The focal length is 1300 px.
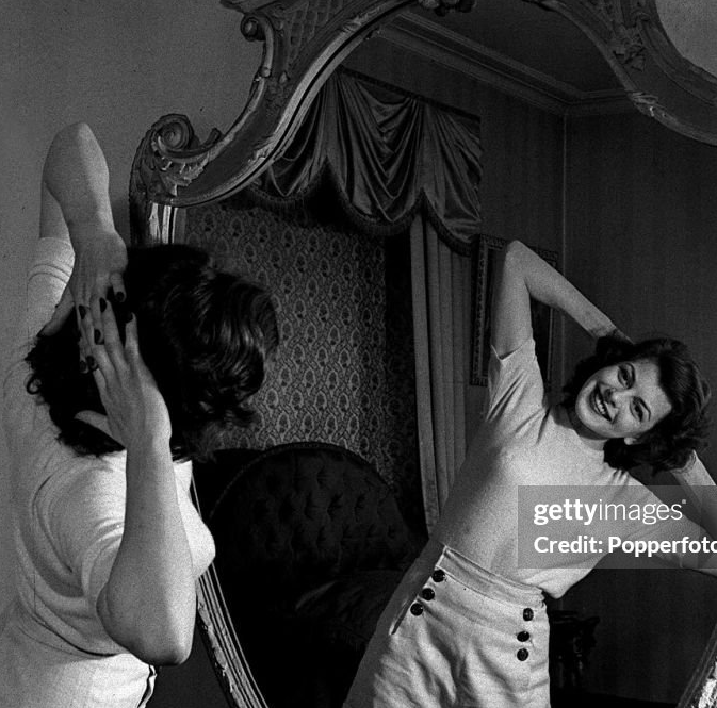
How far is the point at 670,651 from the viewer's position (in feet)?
5.32

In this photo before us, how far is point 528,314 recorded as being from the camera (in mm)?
1742

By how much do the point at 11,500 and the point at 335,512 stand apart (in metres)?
0.65

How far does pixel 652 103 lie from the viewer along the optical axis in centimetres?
167

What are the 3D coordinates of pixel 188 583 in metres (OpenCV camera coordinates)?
(-0.21, 0.28, 1.60)

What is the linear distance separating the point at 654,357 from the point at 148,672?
857mm

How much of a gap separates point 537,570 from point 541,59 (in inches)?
27.0

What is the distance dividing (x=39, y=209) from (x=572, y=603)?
4.11ft

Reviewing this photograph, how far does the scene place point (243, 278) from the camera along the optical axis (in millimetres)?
1885

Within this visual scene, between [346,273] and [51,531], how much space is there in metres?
0.55

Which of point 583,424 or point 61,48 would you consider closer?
point 583,424

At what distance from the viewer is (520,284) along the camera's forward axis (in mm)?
1748

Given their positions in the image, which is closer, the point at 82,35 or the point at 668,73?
the point at 668,73

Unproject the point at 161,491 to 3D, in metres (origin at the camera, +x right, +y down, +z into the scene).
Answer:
(-0.24, 0.17, 1.60)

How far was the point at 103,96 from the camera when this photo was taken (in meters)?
2.34

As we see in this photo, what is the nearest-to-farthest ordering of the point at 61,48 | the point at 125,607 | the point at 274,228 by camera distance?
the point at 125,607, the point at 274,228, the point at 61,48

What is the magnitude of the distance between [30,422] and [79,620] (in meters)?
0.32

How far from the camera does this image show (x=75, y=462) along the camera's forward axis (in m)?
1.82

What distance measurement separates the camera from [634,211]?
5.47 ft

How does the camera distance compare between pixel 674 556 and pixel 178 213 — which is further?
pixel 178 213

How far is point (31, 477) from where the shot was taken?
73.2 inches

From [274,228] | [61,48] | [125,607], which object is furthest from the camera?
[61,48]

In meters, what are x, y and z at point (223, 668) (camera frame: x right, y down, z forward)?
(-0.21, 0.49, 2.06)
